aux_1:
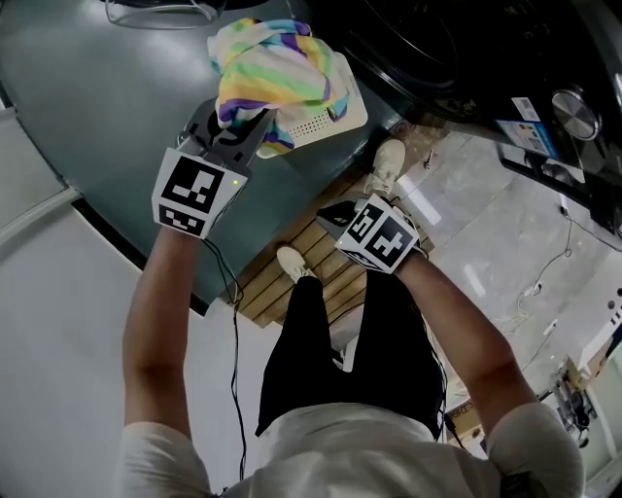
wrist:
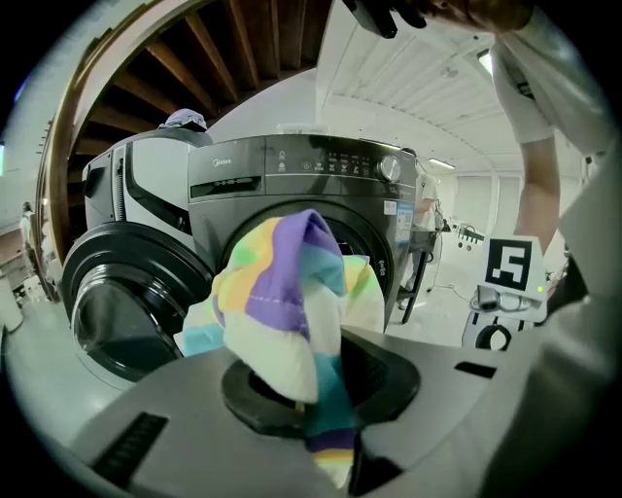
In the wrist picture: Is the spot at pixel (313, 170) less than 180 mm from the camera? no
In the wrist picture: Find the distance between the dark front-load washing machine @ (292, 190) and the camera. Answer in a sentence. The dark front-load washing machine @ (292, 190) is at a depth of 298 mm.
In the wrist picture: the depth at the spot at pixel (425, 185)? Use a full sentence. The distance from the camera to the spot at pixel (425, 185) comes out to 1076 mm.
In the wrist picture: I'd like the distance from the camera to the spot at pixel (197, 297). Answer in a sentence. The z-distance from the camera to the spot at pixel (197, 297) is 274 mm.
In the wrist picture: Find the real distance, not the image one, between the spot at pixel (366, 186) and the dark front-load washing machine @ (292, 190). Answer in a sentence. The distance separating the spot at pixel (366, 186) and the dark front-load washing machine @ (292, 190) is roughly 171 mm.
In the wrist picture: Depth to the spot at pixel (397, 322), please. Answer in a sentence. Relative to the camera, the spot at pixel (397, 322) sits at a depth of 1205 mm.
